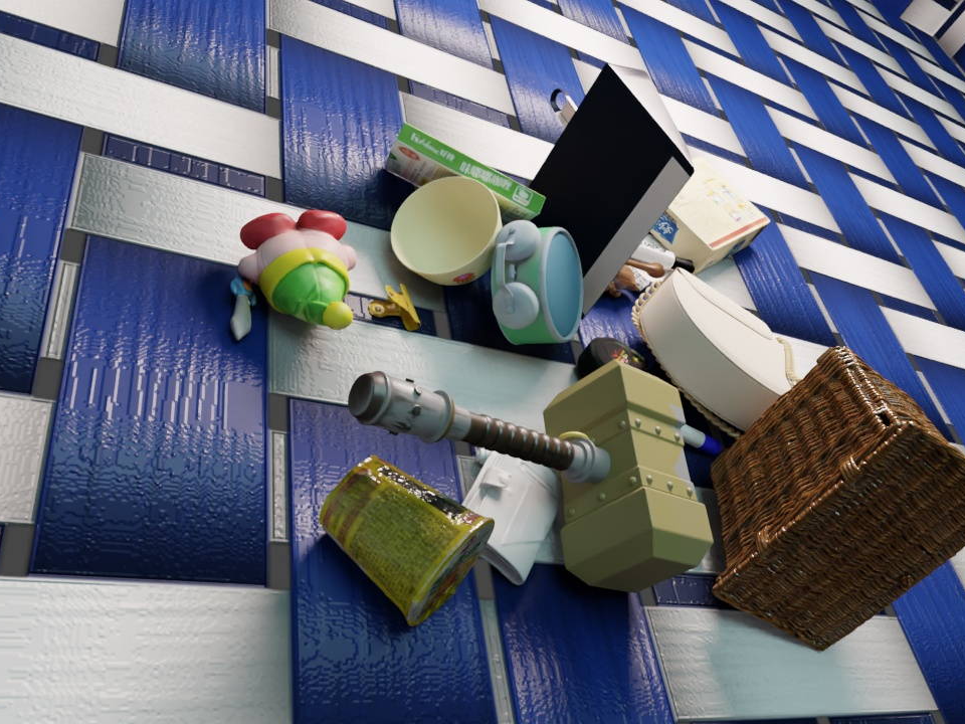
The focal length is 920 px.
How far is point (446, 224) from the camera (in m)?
0.944
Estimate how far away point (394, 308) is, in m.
0.897
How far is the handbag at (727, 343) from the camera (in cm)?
107.3
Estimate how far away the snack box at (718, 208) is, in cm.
136.0
